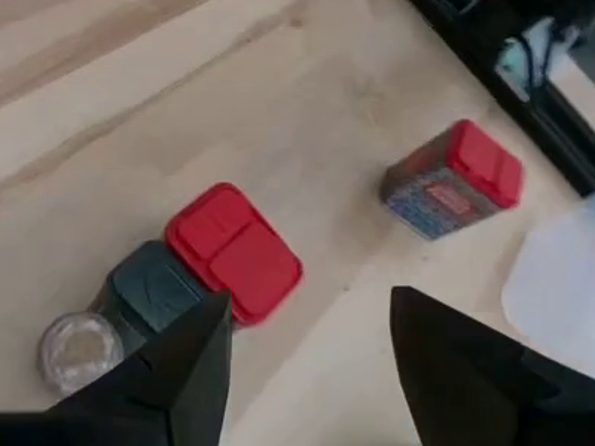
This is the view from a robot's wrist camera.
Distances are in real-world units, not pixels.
Distance, the spot at x=88, y=320 to the spot at x=493, y=94? No need to be exact.
approximately 0.47 m
What's the distance to the spot at x=200, y=109 from the camera position? No need to be exact.
approximately 0.34 m
Could you work out the distance between the spot at x=374, y=124 and the spot at x=542, y=5? No need to be exact.
approximately 0.20 m
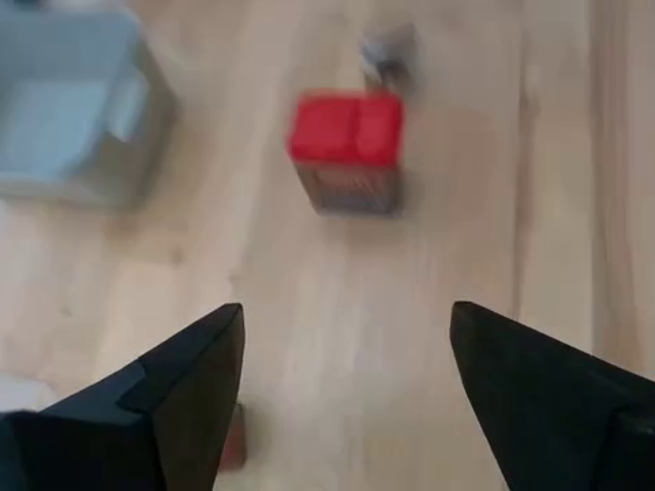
Distance, the spot at x=577, y=269 to the spot at x=543, y=68? No need to be exact.
approximately 0.16 m
What's the distance to the spot at x=209, y=439 from the camera position? No need to be exact.
approximately 0.08 m
Could you work out the distance between the spot at x=21, y=359 and the spot at x=199, y=236? No need to be exact.
approximately 0.17 m
